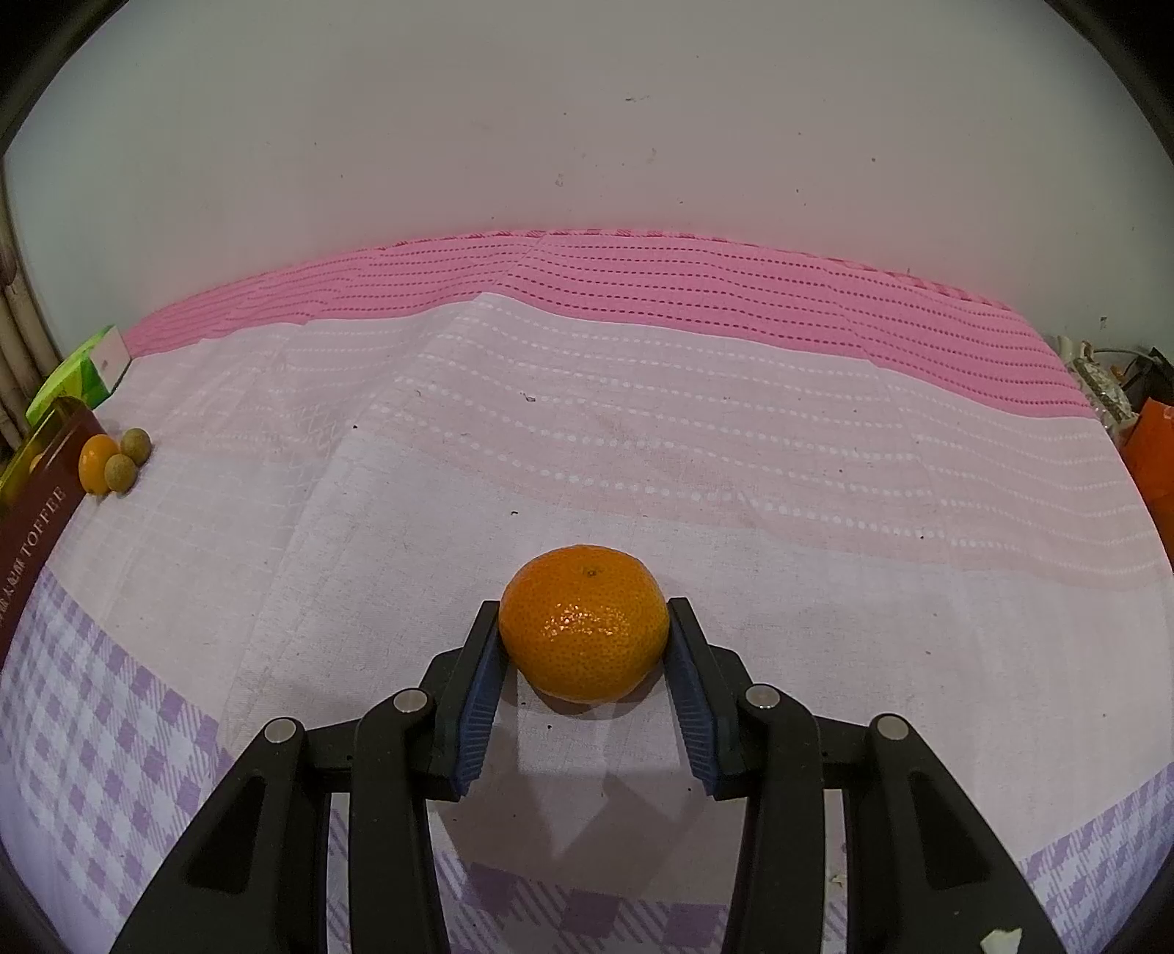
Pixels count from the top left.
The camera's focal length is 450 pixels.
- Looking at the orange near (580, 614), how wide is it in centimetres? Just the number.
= 3.8
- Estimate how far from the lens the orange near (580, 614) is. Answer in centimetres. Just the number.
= 9.5
